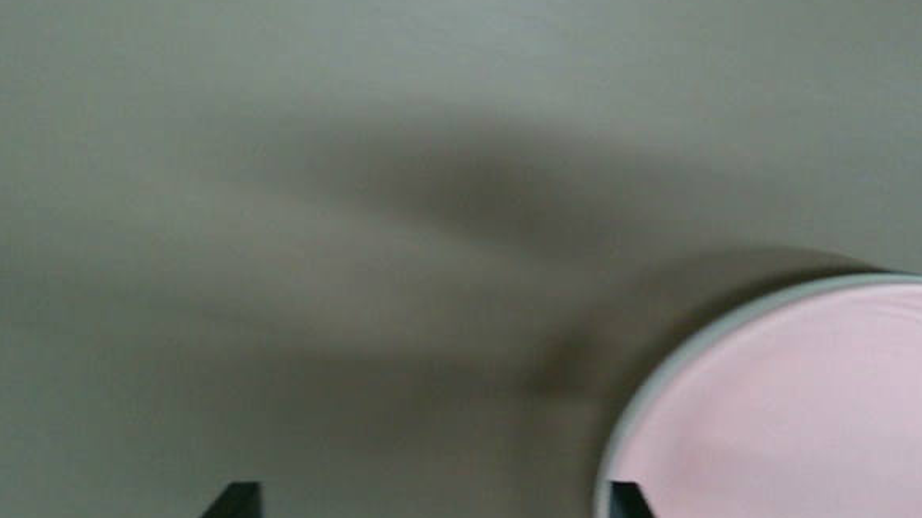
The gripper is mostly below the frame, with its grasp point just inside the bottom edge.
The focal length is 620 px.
The forward distance from the fingertips along the approach axis to the pink plate at pixel column 800, row 445 is four inches.
Laterally, the pink plate at pixel column 800, row 445 lies away from the gripper tips by six inches right.
